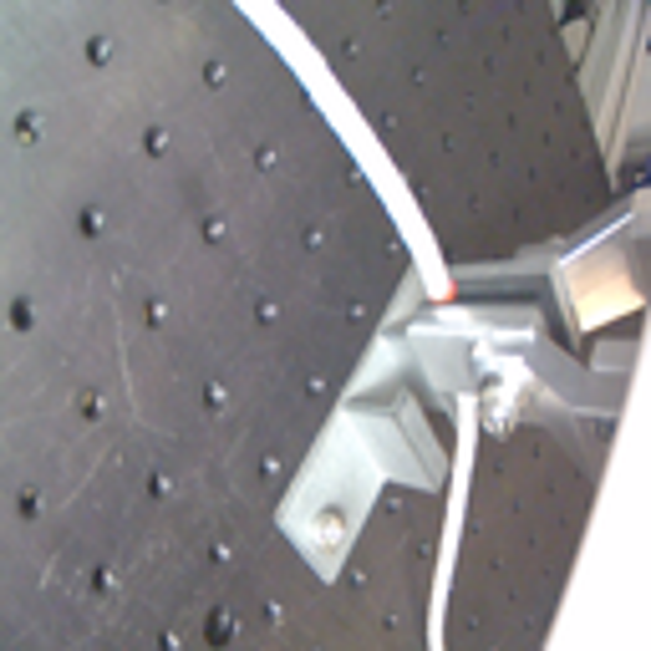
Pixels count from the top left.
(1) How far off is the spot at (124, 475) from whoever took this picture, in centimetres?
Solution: 13.0 cm
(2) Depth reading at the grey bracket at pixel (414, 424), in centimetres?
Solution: 15.6 cm
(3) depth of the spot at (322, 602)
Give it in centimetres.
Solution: 16.9 cm
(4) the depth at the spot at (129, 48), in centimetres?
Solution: 13.1 cm
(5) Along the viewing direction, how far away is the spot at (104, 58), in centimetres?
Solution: 12.9 cm
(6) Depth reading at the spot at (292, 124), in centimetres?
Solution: 16.3 cm
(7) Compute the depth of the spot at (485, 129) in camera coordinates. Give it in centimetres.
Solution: 22.6 cm
